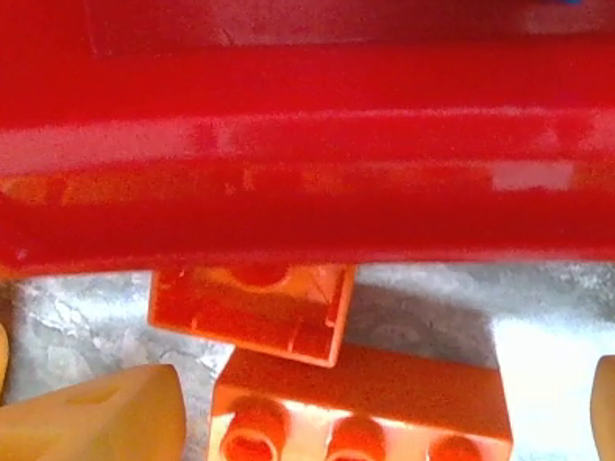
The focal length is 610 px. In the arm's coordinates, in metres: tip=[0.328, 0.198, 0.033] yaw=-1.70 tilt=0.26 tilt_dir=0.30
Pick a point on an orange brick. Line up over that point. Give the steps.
Orange brick: pixel (287, 311)
Going straight down, the gripper lands at: (392, 370)
Error right in the picture: about -0.017 m
Error up in the picture: about 0.009 m
Picture right, in the arm's axes = (cos(yaw), sin(yaw)) = (cos(-1.70), sin(-1.70)) = (-0.129, -0.992)
Picture up, in the arm's axes = (-sin(yaw), cos(yaw)) = (0.992, -0.129)
Move = error right * picture right + error up * picture up = -0.017 * (-0.129, -0.992) + 0.009 * (0.992, -0.129) = (0.011, 0.016) m
New position = tip + move = (0.328, 0.198) + (0.011, 0.016) = (0.339, 0.214) m
Distance to move = sqrt(0.011^2 + 0.016^2) = 0.019 m
Lined up already (within 0.02 m)? 0.019 < 0.02, so yes
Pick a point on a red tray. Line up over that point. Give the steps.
Red tray: pixel (100, 108)
Going straight down, the gripper lands at: (392, 370)
Error right in the picture: about -0.024 m
Error up in the picture: about 0.047 m
Picture right, in the arm's axes = (cos(yaw), sin(yaw)) = (cos(-1.70), sin(-1.70)) = (-0.129, -0.992)
Picture up, in the arm's axes = (-sin(yaw), cos(yaw)) = (0.992, -0.129)
Move = error right * picture right + error up * picture up = -0.024 * (-0.129, -0.992) + 0.047 * (0.992, -0.129) = (0.050, 0.018) m
New position = tip + move = (0.328, 0.198) + (0.050, 0.018) = (0.378, 0.216) m
Distance to move = sqrt(0.050^2 + 0.018^2) = 0.053 m
Lined up already (within 0.02 m)? 0.053 >= 0.02, so no
